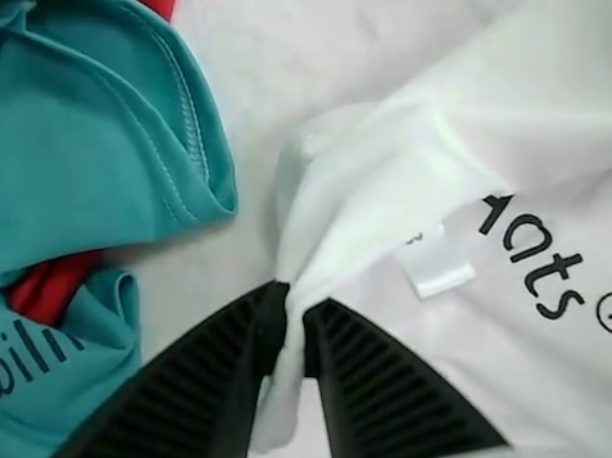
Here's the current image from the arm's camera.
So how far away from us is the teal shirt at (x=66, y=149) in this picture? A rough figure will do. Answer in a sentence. Seen from the camera, the teal shirt at (x=66, y=149) lies at a depth of 19 centimeters.
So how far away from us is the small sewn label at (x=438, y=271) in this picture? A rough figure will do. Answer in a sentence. Seen from the camera, the small sewn label at (x=438, y=271) lies at a depth of 18 centimeters.
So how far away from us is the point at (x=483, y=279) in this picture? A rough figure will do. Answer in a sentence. Seen from the camera, the point at (x=483, y=279) lies at a depth of 18 centimeters.
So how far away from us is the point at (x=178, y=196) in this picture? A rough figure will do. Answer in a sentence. Seen from the camera, the point at (x=178, y=196) lies at a depth of 19 centimeters.
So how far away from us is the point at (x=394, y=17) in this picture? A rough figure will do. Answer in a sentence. Seen from the camera, the point at (x=394, y=17) lies at a depth of 19 centimeters.
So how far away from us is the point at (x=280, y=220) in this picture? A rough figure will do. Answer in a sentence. Seen from the camera, the point at (x=280, y=220) lies at a depth of 20 centimeters.
